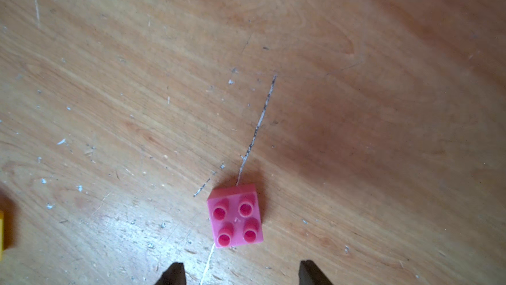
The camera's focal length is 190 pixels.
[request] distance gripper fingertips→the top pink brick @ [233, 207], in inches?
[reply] 1.5 in
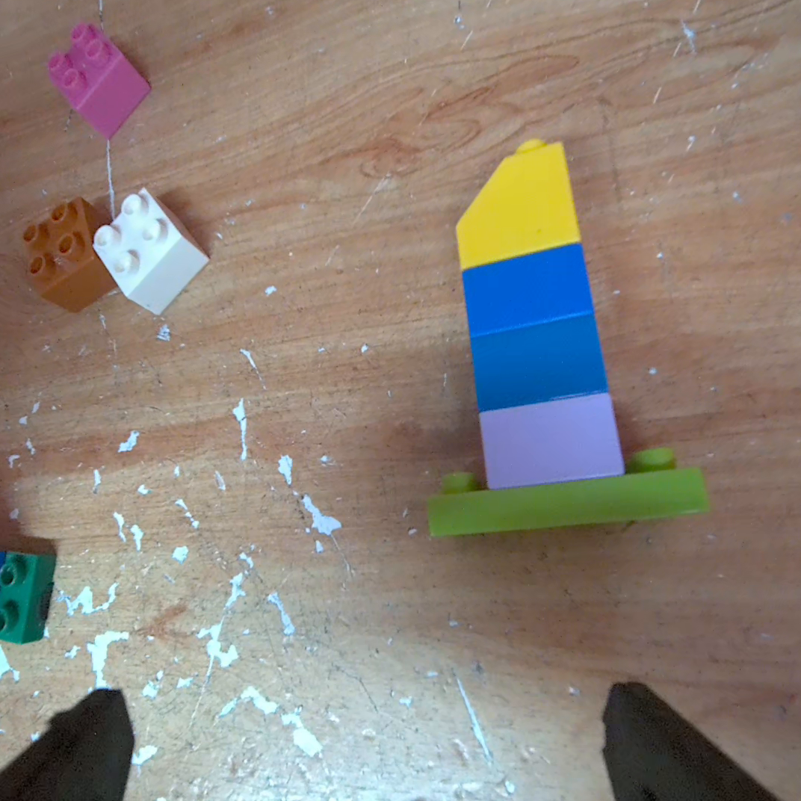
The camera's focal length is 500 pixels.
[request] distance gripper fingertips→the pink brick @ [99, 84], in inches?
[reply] 10.4 in
